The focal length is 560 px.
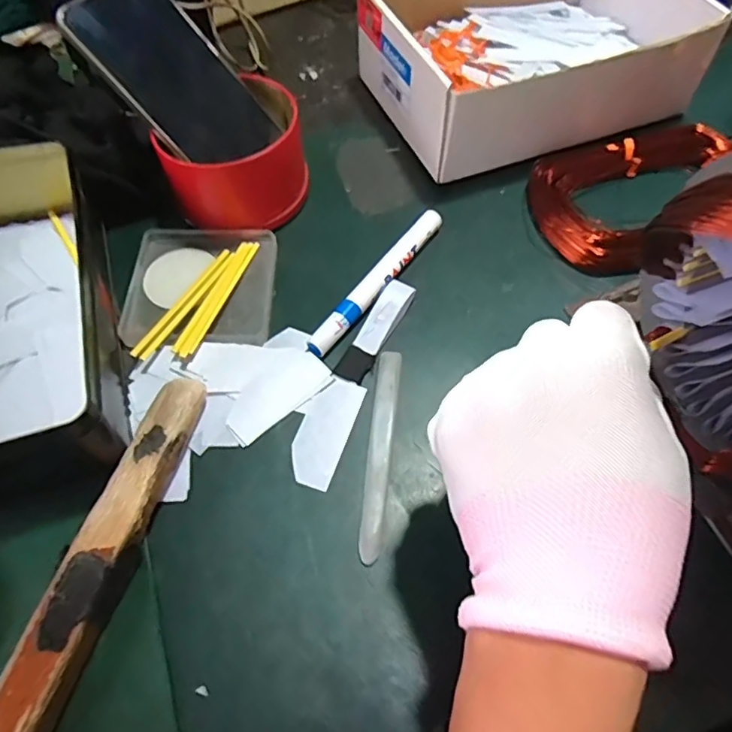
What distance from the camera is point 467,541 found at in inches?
8.62

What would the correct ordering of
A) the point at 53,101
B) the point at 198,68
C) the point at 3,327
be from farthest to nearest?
the point at 53,101
the point at 198,68
the point at 3,327

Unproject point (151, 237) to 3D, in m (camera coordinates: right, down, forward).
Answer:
(-0.158, -0.094, 0.411)

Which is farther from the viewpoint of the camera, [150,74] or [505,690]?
[150,74]

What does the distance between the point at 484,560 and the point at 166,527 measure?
0.611 feet

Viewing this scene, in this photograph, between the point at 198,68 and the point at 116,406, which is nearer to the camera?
the point at 116,406

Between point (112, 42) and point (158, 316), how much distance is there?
182 millimetres

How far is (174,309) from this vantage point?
0.381 meters

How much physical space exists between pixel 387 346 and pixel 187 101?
0.224 metres

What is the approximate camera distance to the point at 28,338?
351 millimetres

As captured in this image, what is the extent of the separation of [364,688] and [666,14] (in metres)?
0.556

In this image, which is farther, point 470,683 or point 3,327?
point 3,327

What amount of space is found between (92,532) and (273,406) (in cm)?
12.0

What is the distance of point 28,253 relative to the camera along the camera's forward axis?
1.269ft

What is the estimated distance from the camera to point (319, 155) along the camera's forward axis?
18.09 inches

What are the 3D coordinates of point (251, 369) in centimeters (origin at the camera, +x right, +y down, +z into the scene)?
(-7.4, 0.2, 35.9)

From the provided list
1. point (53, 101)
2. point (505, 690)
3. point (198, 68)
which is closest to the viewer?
point (505, 690)

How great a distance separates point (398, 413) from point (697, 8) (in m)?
0.409

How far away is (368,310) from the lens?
1.234 feet

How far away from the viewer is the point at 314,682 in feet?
0.867

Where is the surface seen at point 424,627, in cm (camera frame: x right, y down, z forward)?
(3.0, 13.3, 28.4)

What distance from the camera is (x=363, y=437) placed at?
33.7cm

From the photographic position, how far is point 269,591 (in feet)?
0.950
